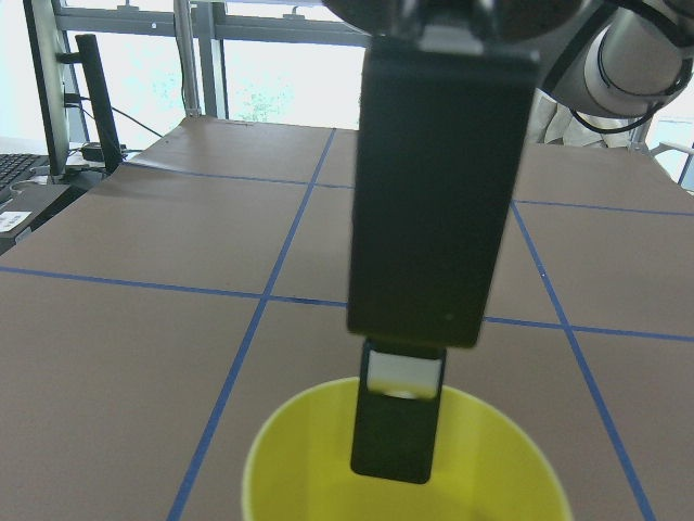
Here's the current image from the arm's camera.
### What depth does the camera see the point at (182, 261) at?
74.4 cm

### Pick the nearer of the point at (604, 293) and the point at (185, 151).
the point at (604, 293)

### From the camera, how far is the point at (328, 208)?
92.3 cm

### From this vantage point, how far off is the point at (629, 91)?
41.7 cm

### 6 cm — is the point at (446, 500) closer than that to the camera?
no

